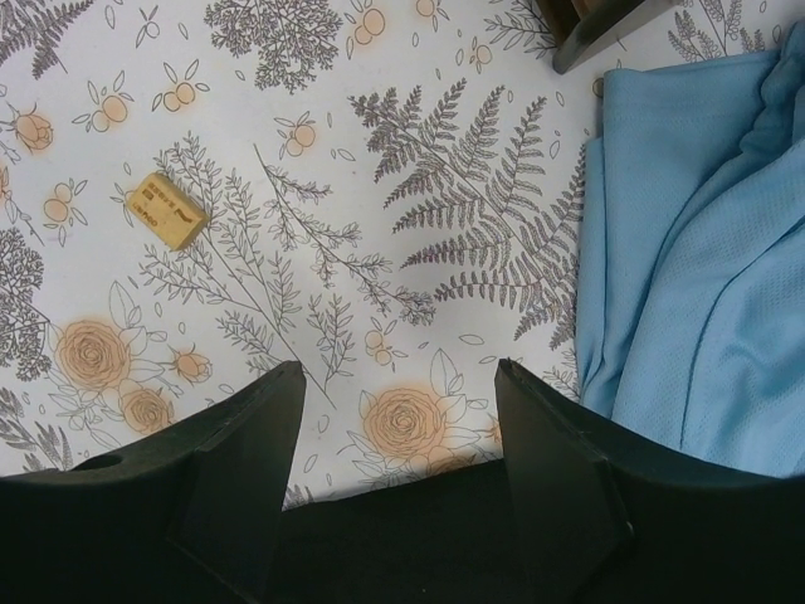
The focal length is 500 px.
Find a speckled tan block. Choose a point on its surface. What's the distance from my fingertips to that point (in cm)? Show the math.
Where the fingertips would meet: at (398, 371), depth ≈ 14.9 cm
Speckled tan block: at (157, 201), depth ≈ 23.3 cm
Forward = object depth − fingertip depth = 23.3 − 14.9 = 8.4 cm
Right of the fingertips ≈ -11.5 cm
Down from the fingertips ≈ -6.9 cm
Distance = √(forward² + right² + down²) = √(8.4² + (-11.5)² + (-6.9)²) = 15.8 cm
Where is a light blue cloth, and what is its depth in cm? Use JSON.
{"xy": [692, 324], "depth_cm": 21.6}
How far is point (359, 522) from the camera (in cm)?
26.2
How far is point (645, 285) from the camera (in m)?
0.224
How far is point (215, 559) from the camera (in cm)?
8.1
